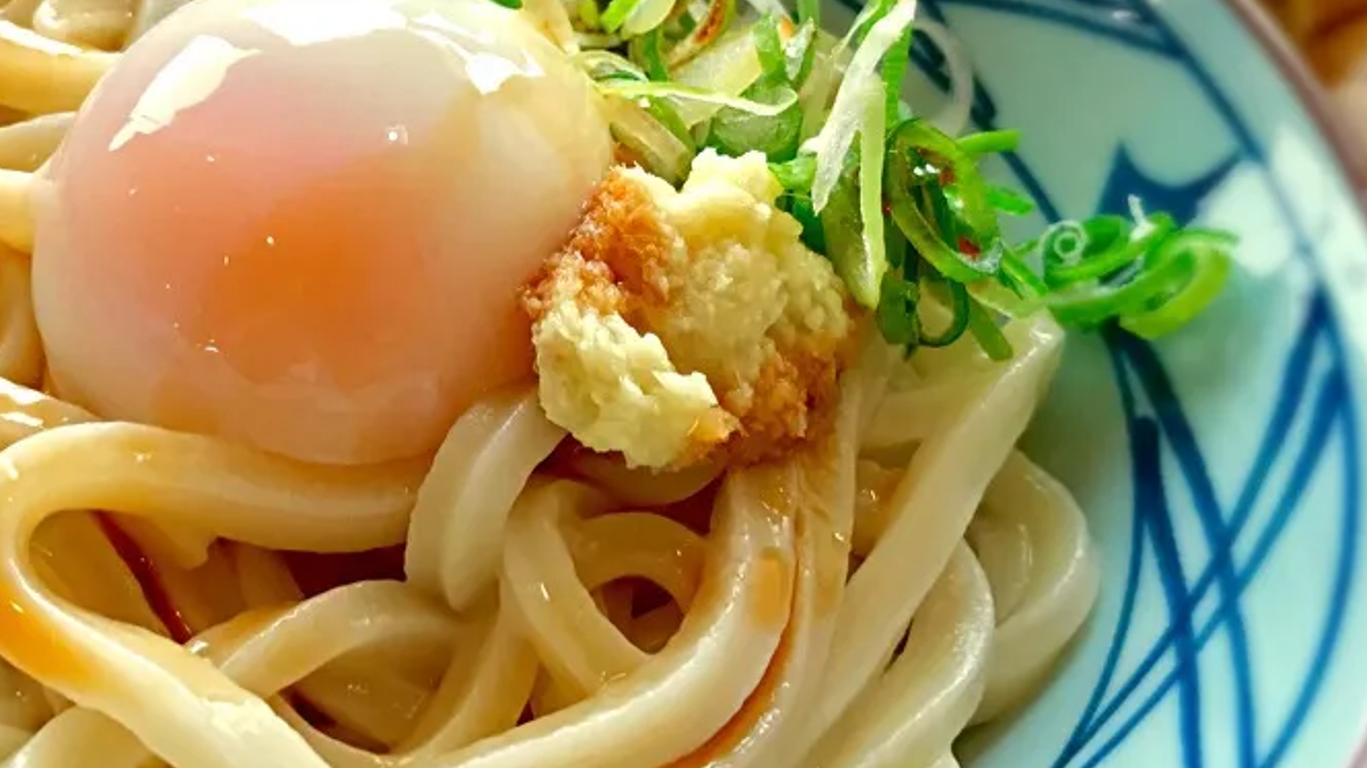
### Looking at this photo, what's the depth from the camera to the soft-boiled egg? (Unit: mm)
222

